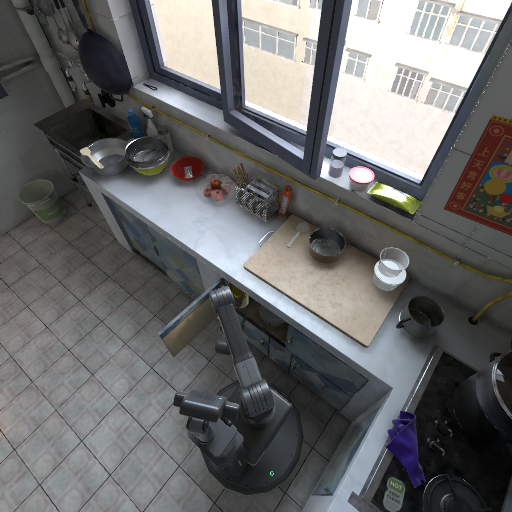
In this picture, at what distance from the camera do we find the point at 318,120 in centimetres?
135.5

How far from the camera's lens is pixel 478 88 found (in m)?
1.107

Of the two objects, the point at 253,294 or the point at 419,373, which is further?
the point at 253,294

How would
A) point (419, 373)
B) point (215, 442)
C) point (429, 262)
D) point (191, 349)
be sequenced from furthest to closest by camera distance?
point (191, 349) → point (429, 262) → point (419, 373) → point (215, 442)

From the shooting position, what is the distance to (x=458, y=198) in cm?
126.1

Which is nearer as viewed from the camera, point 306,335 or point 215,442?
point 215,442

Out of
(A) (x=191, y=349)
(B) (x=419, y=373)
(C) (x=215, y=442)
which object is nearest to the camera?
(C) (x=215, y=442)

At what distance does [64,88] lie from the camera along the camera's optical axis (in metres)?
2.630

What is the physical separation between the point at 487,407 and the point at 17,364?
264.8 centimetres

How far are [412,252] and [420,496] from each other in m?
0.964

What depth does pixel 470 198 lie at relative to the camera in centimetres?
123.2

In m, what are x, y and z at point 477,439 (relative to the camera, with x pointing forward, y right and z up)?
(1.203, 0.799, -0.662)

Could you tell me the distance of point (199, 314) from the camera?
1822mm

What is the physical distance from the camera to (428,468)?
3.982 feet

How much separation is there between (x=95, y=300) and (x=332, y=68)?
2.245 meters

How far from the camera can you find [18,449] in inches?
77.14

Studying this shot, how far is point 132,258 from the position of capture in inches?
108.37

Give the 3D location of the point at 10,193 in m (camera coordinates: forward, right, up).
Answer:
(2.809, -2.067, 0.526)

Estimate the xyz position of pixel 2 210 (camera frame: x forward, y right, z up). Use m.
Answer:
(2.827, -2.148, 0.386)

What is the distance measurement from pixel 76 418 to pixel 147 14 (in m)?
2.410

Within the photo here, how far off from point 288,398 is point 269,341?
13.28 inches

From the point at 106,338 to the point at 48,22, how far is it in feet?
7.330

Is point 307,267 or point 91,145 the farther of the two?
point 91,145
